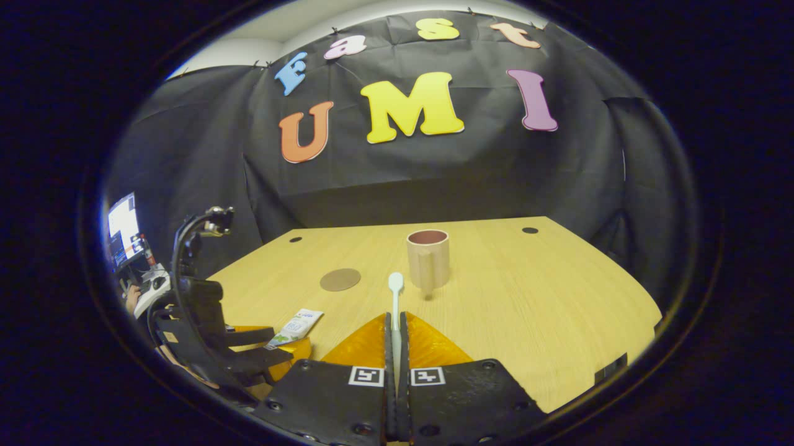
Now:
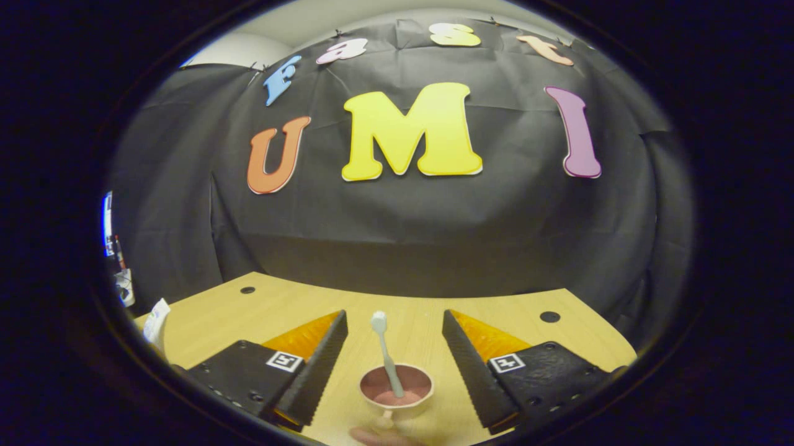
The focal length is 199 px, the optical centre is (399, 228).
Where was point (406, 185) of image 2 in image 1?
[414, 142]
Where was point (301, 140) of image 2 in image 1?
[328, 119]
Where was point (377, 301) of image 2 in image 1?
[400, 229]
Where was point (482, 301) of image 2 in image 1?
[478, 221]
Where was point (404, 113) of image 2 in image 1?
[407, 95]
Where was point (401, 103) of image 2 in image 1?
[403, 89]
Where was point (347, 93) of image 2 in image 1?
[360, 83]
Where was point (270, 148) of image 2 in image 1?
[300, 128]
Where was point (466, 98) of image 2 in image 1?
[449, 82]
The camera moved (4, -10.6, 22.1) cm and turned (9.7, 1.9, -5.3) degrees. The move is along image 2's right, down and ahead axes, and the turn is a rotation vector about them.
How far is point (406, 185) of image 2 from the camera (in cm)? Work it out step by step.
Same point in image 1: (414, 142)
Lens distortion: too large to triangulate
Depth: about 45.1 cm
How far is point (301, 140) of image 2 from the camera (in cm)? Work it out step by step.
Same point in image 1: (328, 119)
Lens distortion: too large to triangulate
Depth: about 51.9 cm
